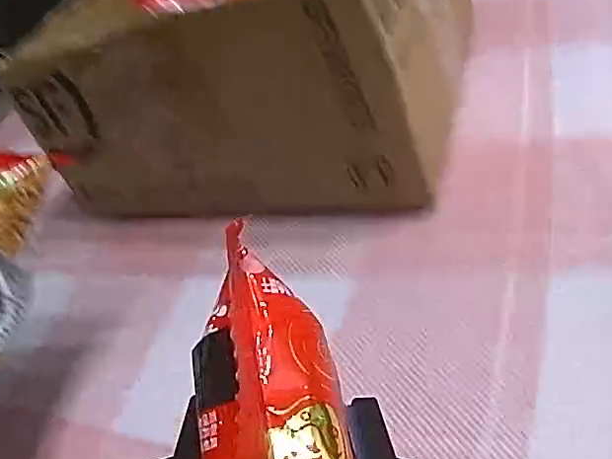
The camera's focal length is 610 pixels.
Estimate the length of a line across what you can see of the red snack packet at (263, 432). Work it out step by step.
Actual span ≈ 2.4 cm
Edge pixels: (199, 441), (345, 421)
Span in the image = √((345 - 199)² + (441 - 421)²) = 147 px
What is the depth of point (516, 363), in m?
0.192
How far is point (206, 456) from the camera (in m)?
0.093
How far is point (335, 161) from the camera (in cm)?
25.2
